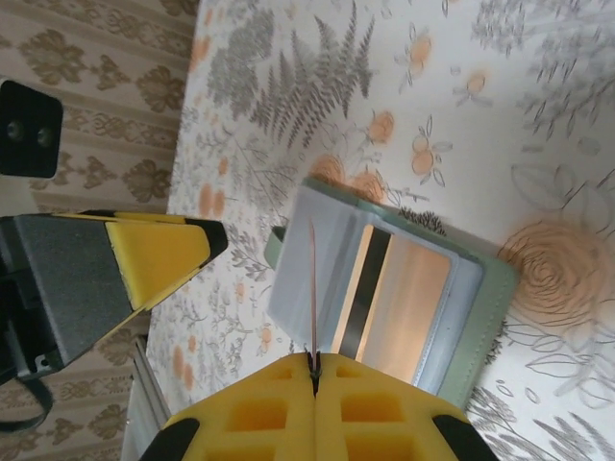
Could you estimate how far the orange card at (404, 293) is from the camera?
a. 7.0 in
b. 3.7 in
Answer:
a
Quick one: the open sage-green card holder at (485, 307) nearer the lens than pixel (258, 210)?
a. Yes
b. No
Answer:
a
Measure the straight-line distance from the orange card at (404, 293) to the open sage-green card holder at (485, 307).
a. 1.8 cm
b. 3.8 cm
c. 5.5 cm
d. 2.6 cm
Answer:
b
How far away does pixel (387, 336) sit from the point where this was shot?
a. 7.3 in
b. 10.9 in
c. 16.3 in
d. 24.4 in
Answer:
a
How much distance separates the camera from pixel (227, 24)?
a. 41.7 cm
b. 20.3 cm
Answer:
a
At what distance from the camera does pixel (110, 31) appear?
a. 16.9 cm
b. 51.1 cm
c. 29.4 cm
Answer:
b
